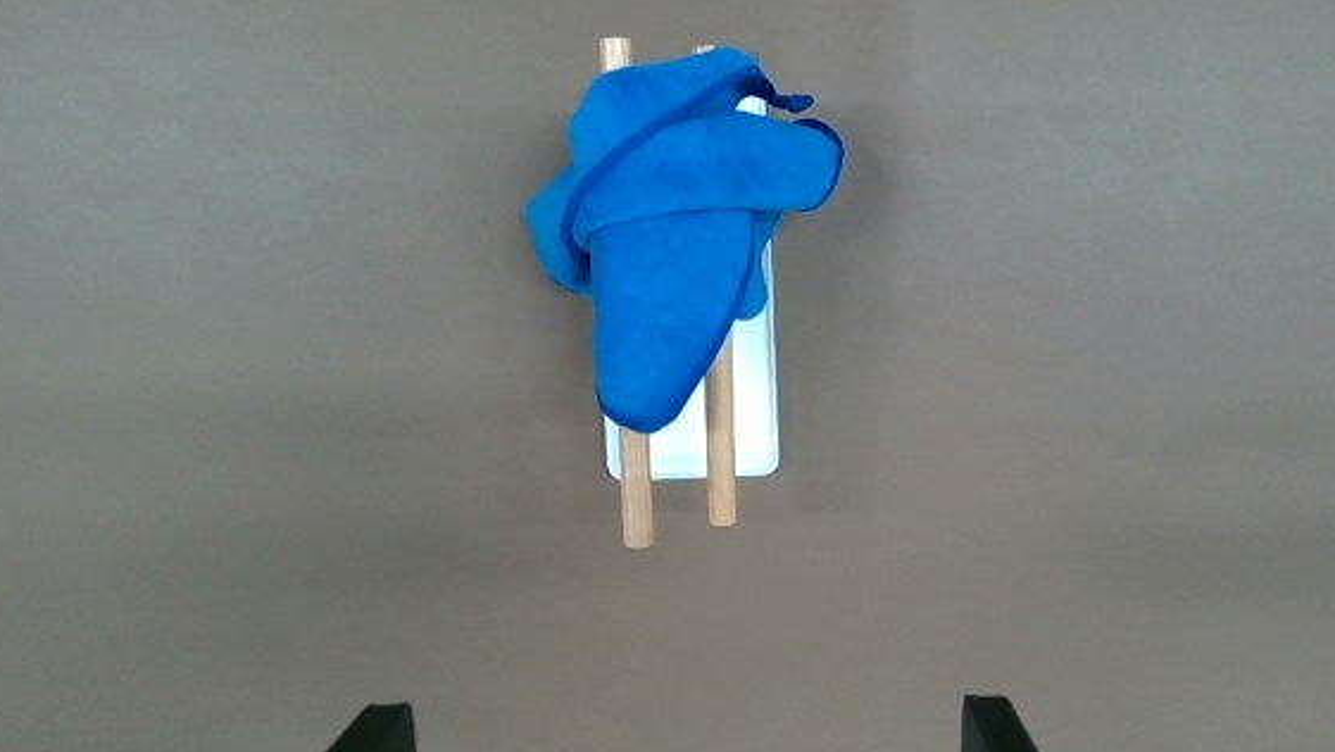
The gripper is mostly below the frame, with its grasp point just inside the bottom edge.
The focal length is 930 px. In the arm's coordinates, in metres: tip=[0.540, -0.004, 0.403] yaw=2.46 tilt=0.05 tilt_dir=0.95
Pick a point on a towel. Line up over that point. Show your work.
Towel: at (667, 241)
Spot straight below the gripper: (730, 404)
Gap right in the image ≈ -0.026 m
Gap up in the image ≈ 0.082 m
Image right, in the arm's axes = (cos(yaw), sin(yaw)) = (cos(2.46), sin(2.46)) = (-0.777, 0.630)
Image up, in the arm's axes = (-sin(yaw), cos(yaw)) = (-0.630, -0.777)
Move = gap right × image right + gap up × image up = -0.026 × (-0.777, 0.630) + 0.082 × (-0.630, -0.777) = (-0.031, -0.080) m
Target = tip + move = (0.540, -0.004) + (-0.031, -0.080) = (0.509, -0.084) m
Distance to move = √((-0.031)² + (-0.080)²) = 0.086 m
Lined up before the move (within 0.02 m)? 0.086 ≥ 0.02, so no
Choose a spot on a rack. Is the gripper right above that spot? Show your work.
Rack: at (638, 503)
Spot straight below the gripper: (730, 404)
Gap right in the image ≈ -0.044 m
Gap up in the image ≈ -0.042 m
Image right, in the arm's axes = (cos(yaw), sin(yaw)) = (cos(2.46), sin(2.46)) = (-0.777, 0.630)
Image up, in the arm's axes = (-sin(yaw), cos(yaw)) = (-0.630, -0.777)
Move = gap right × image right + gap up × image up = -0.044 × (-0.777, 0.630) + (-0.042) × (-0.630, -0.777) = (0.061, 0.005) m
Target = tip + move = (0.540, -0.004) + (0.061, 0.005) = (0.601, 0.001) m
Distance to move = √(0.061² + 0.005²) = 0.061 m
Lined up (within 0.02 m)? 0.061 ≥ 0.02, so no
